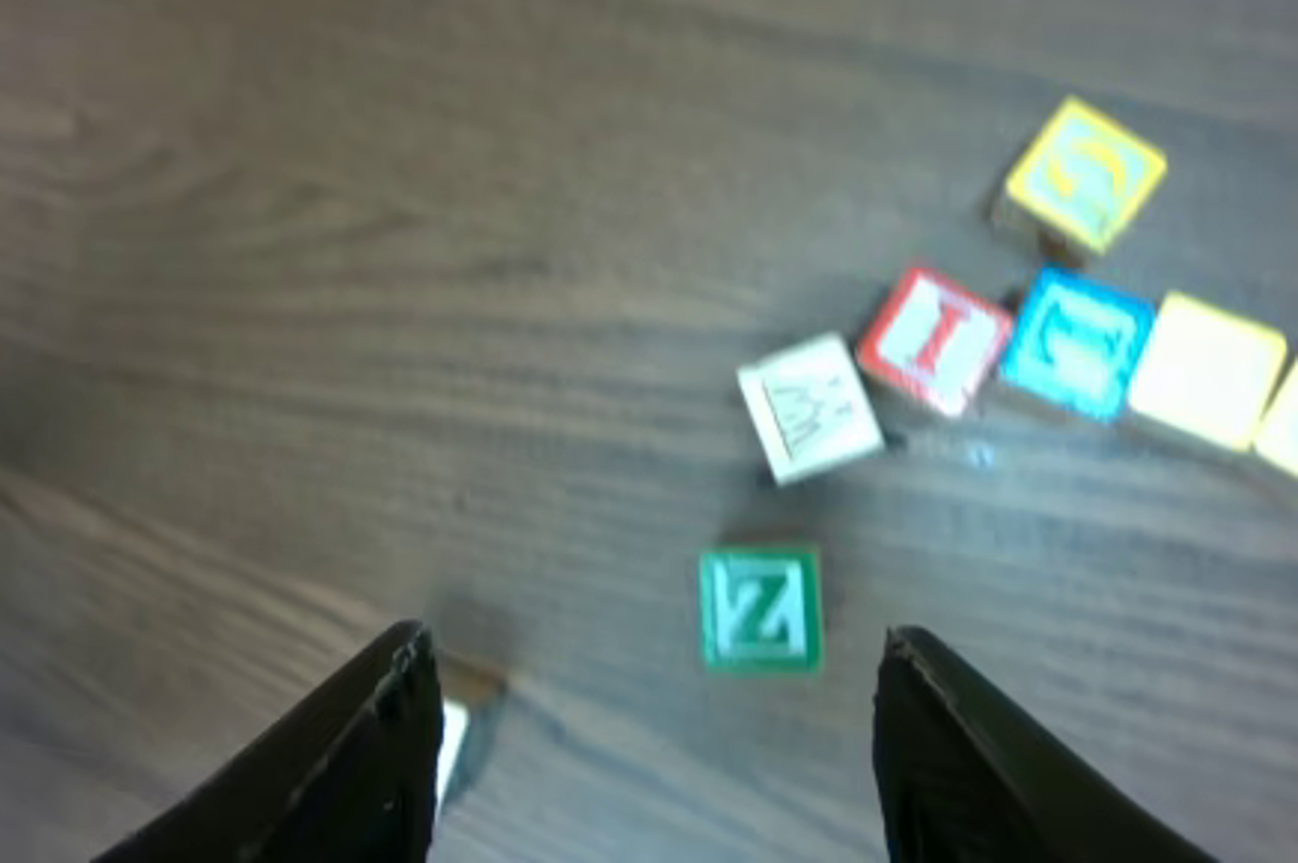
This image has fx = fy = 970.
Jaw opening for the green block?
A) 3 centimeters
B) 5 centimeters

A

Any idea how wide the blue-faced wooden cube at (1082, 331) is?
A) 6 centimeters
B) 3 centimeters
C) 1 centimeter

B

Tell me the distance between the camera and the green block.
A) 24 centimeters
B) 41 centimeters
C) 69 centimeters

A

